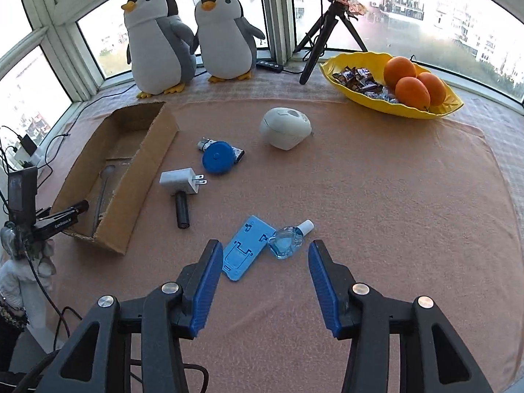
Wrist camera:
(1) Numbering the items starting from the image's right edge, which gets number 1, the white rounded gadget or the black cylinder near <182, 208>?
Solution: the white rounded gadget
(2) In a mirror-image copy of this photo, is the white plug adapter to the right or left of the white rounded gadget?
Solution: right
